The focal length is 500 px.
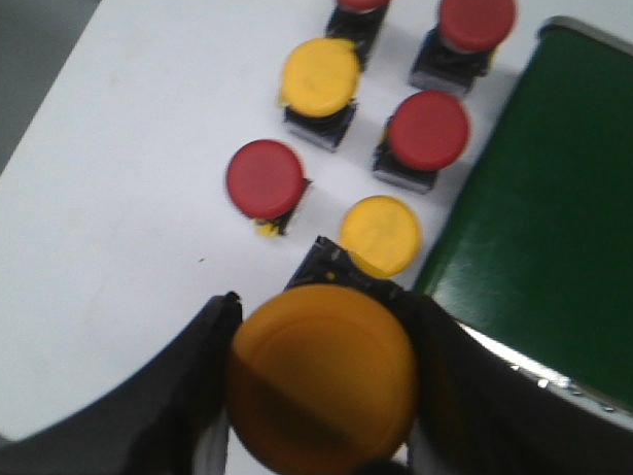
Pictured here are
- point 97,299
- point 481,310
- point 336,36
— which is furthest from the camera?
point 97,299

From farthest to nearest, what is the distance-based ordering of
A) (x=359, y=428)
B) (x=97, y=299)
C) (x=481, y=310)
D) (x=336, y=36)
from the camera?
1. (x=97, y=299)
2. (x=336, y=36)
3. (x=481, y=310)
4. (x=359, y=428)

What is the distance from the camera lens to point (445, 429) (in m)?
0.091

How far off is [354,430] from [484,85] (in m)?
0.269

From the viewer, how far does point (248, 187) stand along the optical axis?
238 mm

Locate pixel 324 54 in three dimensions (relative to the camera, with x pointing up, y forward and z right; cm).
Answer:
(8.9, 24.1, 0.4)

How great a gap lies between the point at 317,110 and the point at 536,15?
173mm

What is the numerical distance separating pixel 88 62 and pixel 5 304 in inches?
6.30

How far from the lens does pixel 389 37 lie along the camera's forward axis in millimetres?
318

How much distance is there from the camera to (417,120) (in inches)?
9.32

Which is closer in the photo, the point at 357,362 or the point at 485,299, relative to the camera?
the point at 357,362

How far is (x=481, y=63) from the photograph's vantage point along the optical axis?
274mm

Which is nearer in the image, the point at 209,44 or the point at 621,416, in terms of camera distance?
the point at 621,416

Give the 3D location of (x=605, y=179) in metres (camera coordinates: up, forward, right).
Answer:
(0.027, 0.238, 0.136)

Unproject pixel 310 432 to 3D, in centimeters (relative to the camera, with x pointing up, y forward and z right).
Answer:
(-3.7, 9.9, -0.1)

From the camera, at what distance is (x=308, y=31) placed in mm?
321

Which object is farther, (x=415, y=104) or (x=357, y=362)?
(x=415, y=104)

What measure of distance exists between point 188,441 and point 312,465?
0.028m

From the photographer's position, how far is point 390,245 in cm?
23.3

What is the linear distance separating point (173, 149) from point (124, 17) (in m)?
0.096

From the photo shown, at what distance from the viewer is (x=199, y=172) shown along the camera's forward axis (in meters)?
0.317

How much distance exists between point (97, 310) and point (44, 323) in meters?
0.032

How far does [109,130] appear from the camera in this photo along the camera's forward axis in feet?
1.051
